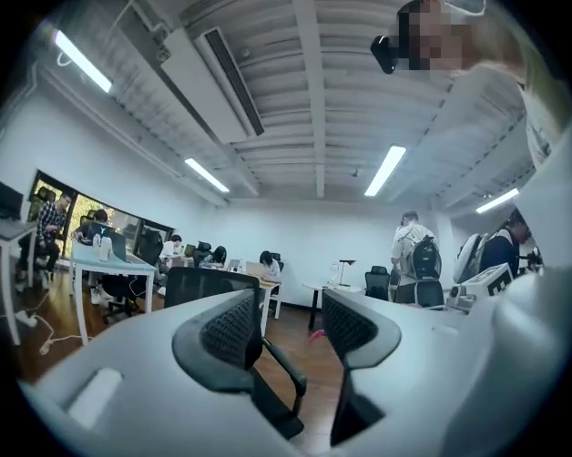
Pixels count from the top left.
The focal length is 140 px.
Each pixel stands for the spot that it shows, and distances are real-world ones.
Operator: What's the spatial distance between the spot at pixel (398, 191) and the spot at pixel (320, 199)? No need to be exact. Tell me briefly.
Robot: Around 1.7 m.
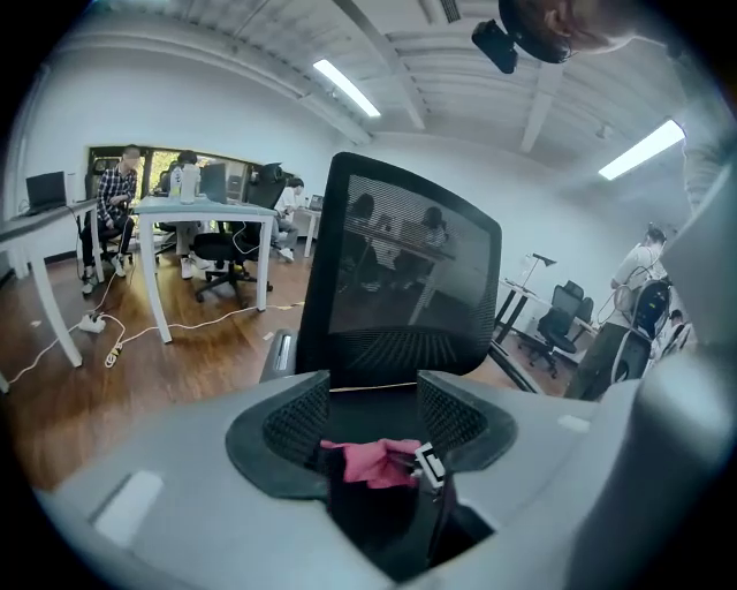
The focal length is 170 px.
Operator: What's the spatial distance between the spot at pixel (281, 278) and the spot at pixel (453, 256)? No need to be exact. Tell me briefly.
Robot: Around 1.9 m.
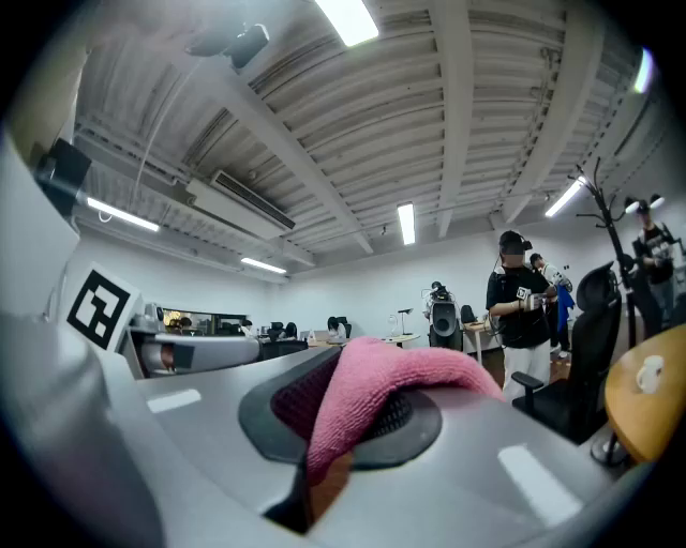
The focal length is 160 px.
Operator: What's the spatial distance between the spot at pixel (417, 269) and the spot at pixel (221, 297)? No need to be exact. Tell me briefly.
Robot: Around 4.8 m.
